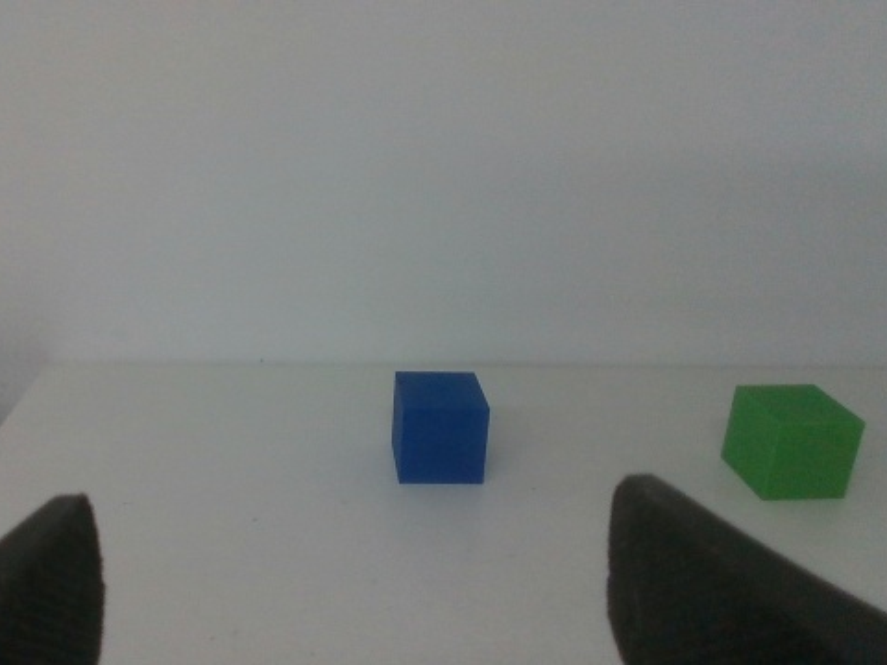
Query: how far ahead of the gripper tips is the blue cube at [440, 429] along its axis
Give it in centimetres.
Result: Around 32.9 centimetres
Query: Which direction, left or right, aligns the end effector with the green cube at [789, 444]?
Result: Right
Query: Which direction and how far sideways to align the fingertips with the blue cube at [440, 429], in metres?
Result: 0.058 metres right
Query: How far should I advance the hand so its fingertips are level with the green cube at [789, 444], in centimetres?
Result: Around 31.1 centimetres
